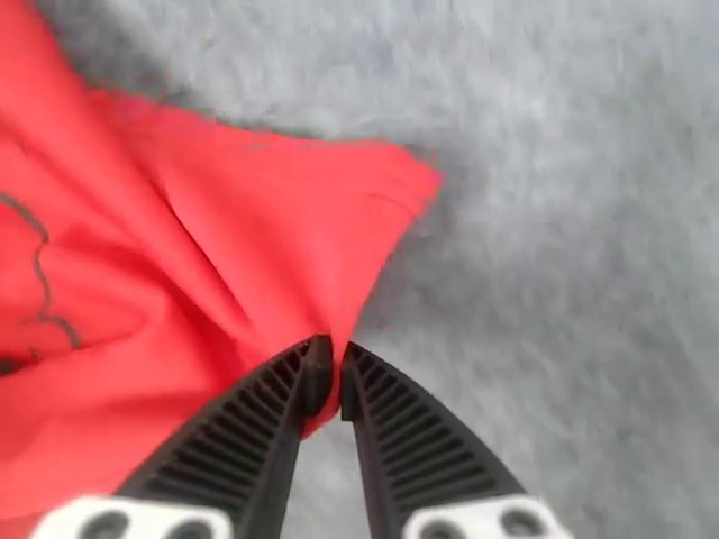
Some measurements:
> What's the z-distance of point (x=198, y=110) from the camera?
Roughly 17.0 centimetres from the viewpoint.
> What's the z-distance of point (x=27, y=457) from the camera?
Roughly 15.8 centimetres from the viewpoint.
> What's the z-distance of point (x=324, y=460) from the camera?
Roughly 18.3 centimetres from the viewpoint.
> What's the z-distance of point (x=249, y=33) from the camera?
Roughly 17.1 centimetres from the viewpoint.
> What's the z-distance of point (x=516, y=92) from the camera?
Roughly 17.5 centimetres from the viewpoint.
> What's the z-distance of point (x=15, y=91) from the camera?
Roughly 14.9 centimetres from the viewpoint.
